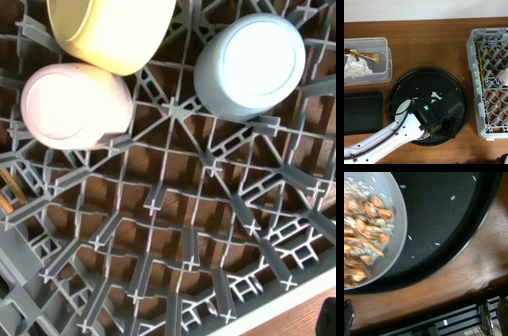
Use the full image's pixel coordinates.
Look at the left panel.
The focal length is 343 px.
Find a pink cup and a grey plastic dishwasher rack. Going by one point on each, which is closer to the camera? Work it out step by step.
Pink cup: at (76, 102), depth ≈ 23.1 cm
Grey plastic dishwasher rack: at (234, 262), depth ≈ 35.3 cm
Comparison: 23.1 < 35.3
Closer: pink cup
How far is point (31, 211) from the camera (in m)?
0.33
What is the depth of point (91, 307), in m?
0.32
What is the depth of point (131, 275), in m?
0.37
